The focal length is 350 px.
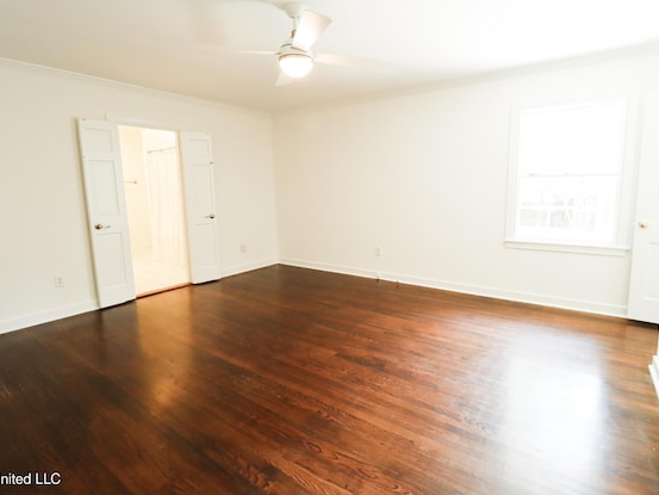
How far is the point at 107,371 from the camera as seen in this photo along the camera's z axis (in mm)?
2714

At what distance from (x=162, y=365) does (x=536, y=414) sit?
263 cm

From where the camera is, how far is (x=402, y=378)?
249 centimetres

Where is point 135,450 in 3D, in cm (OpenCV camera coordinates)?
(-102, 107, 188)

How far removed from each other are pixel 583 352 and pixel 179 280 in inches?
193

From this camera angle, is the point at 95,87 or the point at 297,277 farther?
the point at 297,277

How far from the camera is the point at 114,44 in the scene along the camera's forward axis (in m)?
3.04

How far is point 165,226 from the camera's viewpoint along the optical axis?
6179 millimetres

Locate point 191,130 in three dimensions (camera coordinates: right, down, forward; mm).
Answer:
(-1895, -1604, 4896)

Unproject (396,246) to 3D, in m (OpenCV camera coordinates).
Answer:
(0.93, -0.02, 4.90)

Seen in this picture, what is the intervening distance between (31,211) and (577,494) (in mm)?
4843

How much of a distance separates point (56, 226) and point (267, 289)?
2411 mm

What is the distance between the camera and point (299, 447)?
1.87 m

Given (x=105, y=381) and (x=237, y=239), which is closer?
(x=105, y=381)

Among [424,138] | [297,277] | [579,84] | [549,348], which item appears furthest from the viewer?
[297,277]

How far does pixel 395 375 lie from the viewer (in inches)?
100

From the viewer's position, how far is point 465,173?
13.8 feet

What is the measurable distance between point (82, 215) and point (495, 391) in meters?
4.39

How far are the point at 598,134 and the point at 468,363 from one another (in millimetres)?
2732

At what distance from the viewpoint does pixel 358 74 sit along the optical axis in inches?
151

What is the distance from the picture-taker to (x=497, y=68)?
374cm

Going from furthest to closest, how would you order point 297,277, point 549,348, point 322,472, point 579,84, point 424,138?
point 297,277, point 424,138, point 579,84, point 549,348, point 322,472
